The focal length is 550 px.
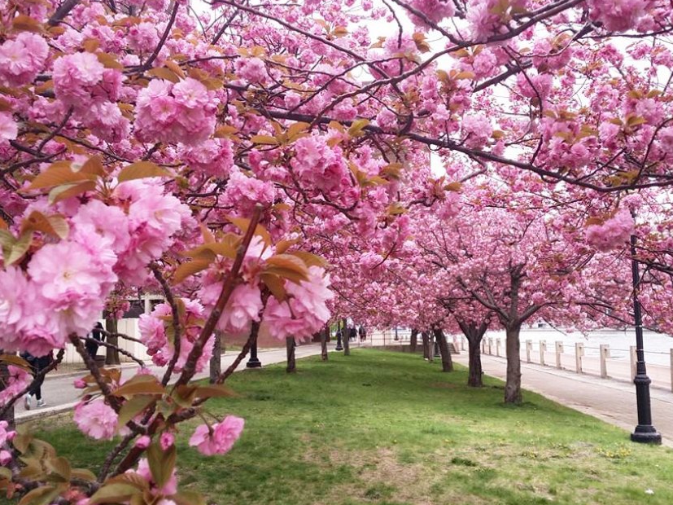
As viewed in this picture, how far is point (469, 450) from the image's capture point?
8.16 meters

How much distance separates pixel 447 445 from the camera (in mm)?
8414

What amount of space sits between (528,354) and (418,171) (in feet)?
90.3

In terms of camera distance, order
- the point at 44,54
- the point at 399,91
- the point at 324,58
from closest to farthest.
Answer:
the point at 44,54 < the point at 399,91 < the point at 324,58

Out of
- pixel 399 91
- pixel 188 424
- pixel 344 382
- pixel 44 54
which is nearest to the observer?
pixel 44 54

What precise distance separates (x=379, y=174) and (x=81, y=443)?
6.19 meters

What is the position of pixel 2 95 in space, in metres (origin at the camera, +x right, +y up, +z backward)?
(-1.83, 0.86, -3.07)

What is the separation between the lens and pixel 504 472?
702 centimetres

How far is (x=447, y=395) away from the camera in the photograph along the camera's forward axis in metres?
14.9

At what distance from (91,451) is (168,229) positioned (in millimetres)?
7010

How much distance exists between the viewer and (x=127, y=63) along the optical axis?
4.62 meters

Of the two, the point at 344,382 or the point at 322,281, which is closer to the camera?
the point at 322,281

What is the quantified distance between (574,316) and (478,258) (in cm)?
464

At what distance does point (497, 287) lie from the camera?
1568 cm

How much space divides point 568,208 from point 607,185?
3.65 meters

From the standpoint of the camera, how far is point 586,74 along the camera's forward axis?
6.21m

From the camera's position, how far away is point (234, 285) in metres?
1.31

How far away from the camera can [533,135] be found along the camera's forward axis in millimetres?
5549

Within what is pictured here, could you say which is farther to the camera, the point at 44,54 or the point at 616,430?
the point at 616,430

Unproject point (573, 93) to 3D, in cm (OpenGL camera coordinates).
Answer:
(316, 212, -728)

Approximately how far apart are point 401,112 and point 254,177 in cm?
159

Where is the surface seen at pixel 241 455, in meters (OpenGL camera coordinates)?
(-1.28, -2.73, -7.43)
